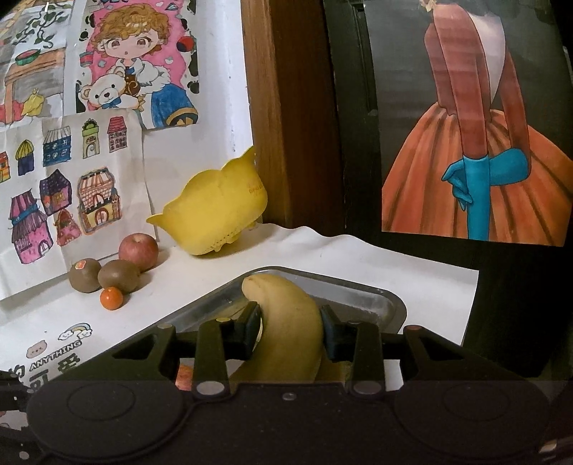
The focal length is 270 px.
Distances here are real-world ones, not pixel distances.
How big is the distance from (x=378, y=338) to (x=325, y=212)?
583mm

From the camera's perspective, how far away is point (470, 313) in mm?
230

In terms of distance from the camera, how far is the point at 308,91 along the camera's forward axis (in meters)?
0.521

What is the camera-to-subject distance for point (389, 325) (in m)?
0.208

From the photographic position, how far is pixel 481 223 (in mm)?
564

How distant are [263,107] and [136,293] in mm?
413

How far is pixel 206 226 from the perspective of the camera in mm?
367

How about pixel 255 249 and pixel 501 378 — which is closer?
pixel 501 378

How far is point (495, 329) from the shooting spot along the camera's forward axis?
0.643 metres

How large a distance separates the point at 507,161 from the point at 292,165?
53.9 centimetres

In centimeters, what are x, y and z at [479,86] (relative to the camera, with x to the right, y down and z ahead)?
(45.9, -38.7, 43.3)

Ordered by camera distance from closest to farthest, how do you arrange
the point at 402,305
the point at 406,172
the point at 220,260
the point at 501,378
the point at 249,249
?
1. the point at 501,378
2. the point at 402,305
3. the point at 220,260
4. the point at 249,249
5. the point at 406,172

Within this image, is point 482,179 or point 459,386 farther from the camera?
point 482,179

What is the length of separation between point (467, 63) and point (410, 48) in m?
0.148

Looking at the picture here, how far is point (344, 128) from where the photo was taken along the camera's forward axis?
626mm

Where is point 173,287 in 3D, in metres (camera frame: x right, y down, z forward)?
(-0.161, 0.057, 0.347)

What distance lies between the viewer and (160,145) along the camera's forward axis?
1.447 feet
